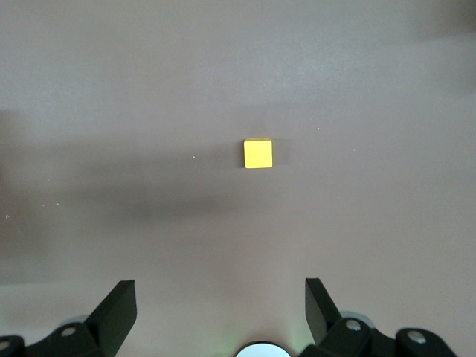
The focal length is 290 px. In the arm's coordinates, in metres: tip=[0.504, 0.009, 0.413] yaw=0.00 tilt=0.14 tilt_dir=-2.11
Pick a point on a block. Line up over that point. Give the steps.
Block: at (258, 154)
Where the gripper would land: (246, 164)
Gap right in the picture ≈ 0.022 m
Gap up in the picture ≈ 0.019 m
Picture right, in the arm's axes = (cos(yaw), sin(yaw)) = (cos(0.00), sin(0.00)) = (1.000, 0.000)
Picture up, in the arm's axes = (-sin(yaw), cos(yaw)) = (0.000, 1.000)
Move = gap right × picture right + gap up × picture up = 0.022 × (1.000, 0.000) + 0.019 × (0.000, 1.000) = (0.022, 0.019) m
Target = tip + move = (0.504, 0.009) + (0.022, 0.019) = (0.526, 0.028) m
Length of the move = √(0.022² + 0.019²) = 0.029 m
Lined up already (within 0.02 m)? 0.029 ≥ 0.02, so no
